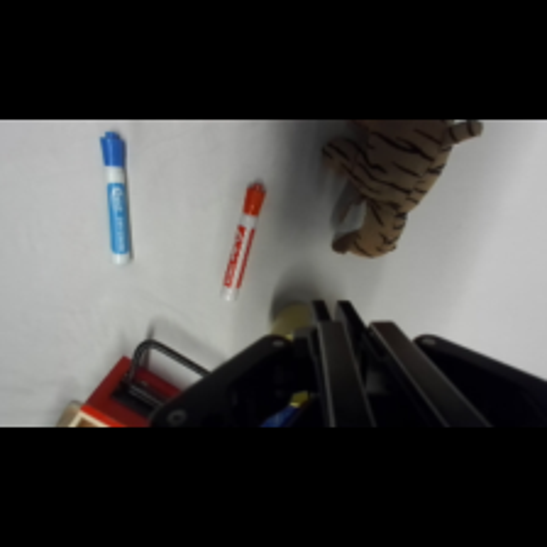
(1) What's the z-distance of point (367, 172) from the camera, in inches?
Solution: I'd say 10.1 inches.
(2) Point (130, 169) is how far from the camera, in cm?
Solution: Roughly 28.7 centimetres.
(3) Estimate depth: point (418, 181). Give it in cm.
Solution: Around 24.0 centimetres.
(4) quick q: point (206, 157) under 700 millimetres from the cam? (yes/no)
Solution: Yes.
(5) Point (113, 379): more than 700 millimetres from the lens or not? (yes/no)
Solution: No.
